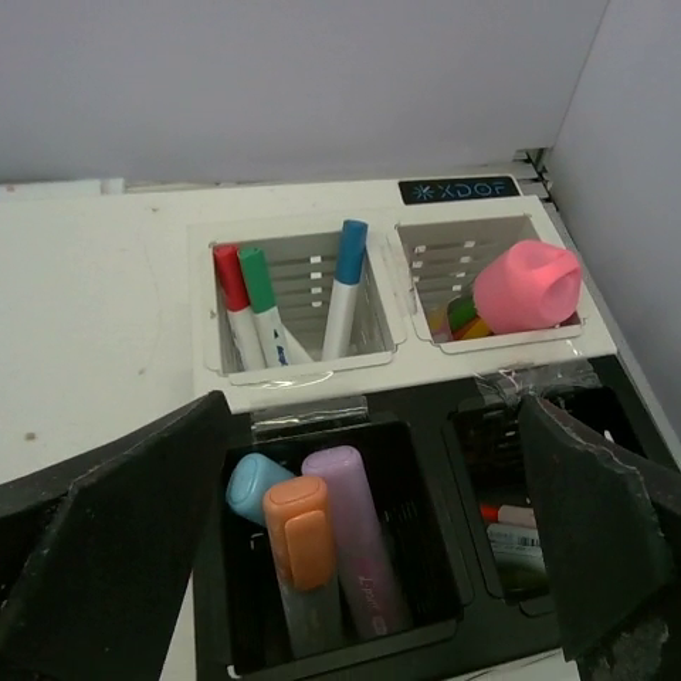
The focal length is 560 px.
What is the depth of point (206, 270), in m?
0.256
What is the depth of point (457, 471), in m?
0.212
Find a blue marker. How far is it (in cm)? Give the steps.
Location: (254, 481)
Endpoints: (238, 513), (271, 460)
Size in pixels = sqrt((271 - 238)**2 + (513 - 460)**2) = 62 px
Real size ~ 2.2 cm
Depth = focal length * real size / size in pixels = 560 * 2.2 / 62 = 19.9 cm
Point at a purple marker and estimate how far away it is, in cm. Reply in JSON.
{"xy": [353, 534], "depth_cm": 21.8}
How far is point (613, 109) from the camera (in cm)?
46.3
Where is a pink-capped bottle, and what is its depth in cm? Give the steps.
Location: (525, 284)
Endpoints: (472, 292), (581, 278)
Size in pixels = sqrt((581 - 472)**2 + (292 - 278)**2) = 110 px
Real size ~ 5.0 cm
Depth = focal length * real size / size in pixels = 560 * 5.0 / 110 = 25.5 cm
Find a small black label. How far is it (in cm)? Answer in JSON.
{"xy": [457, 189], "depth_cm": 50.9}
